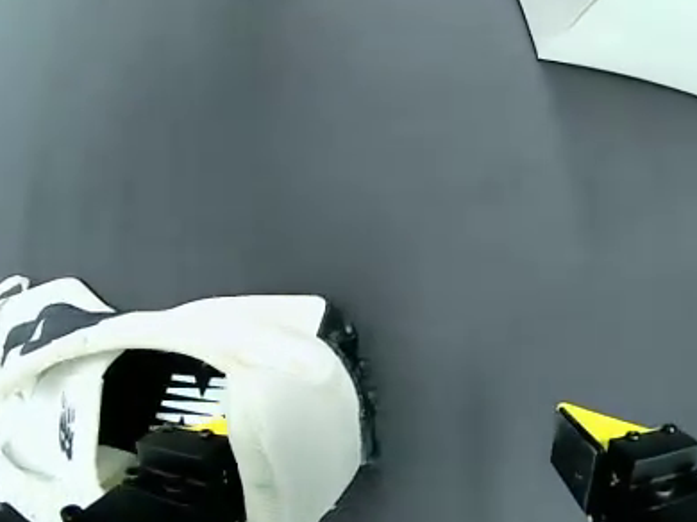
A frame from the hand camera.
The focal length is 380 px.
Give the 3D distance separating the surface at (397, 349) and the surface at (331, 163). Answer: About 10.2 centimetres apart.
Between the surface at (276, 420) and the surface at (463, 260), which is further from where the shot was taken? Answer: That would be the surface at (463, 260).
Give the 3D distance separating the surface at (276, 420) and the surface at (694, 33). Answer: The distance is about 29.3 centimetres.
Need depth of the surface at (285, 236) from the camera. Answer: Estimated at 19.0 centimetres.
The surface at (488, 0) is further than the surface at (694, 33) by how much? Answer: Approximately 8.2 centimetres.
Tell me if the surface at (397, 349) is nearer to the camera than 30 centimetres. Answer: yep
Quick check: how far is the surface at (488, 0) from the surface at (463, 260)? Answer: Approximately 19.0 centimetres.
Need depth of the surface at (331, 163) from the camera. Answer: It's 19.4 centimetres away.
